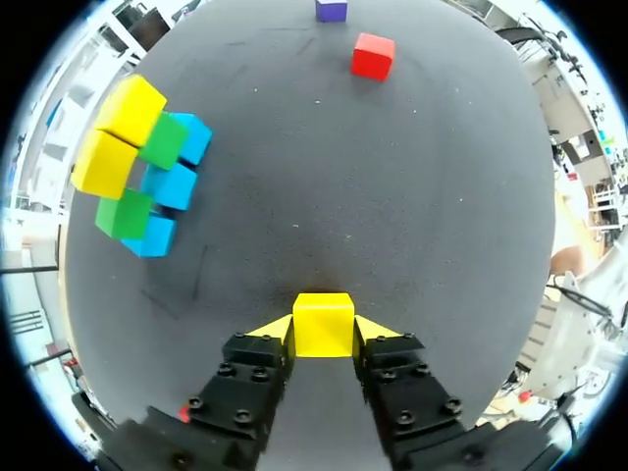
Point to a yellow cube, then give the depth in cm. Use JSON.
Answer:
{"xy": [324, 316], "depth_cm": 9.9}

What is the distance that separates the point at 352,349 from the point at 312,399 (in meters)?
0.077

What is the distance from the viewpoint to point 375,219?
128 mm

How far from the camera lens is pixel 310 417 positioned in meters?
0.124

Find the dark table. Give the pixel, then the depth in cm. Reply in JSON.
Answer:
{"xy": [422, 195], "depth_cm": 12.8}

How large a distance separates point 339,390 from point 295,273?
3.78 inches

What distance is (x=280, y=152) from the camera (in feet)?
0.427

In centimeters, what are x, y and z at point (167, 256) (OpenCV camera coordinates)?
(-12.4, 1.3, 13.0)

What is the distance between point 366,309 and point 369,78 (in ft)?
0.596

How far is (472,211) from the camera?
0.128m

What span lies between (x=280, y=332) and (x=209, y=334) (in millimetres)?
86

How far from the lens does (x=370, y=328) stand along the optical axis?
0.087 m

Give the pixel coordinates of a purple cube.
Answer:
[332,11]

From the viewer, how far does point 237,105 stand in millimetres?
132

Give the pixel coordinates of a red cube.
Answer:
(373,56)

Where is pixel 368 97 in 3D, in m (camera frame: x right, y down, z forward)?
(0.035, -0.111, 0.131)

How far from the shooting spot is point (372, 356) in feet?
0.209

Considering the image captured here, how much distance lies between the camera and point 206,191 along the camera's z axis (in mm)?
130
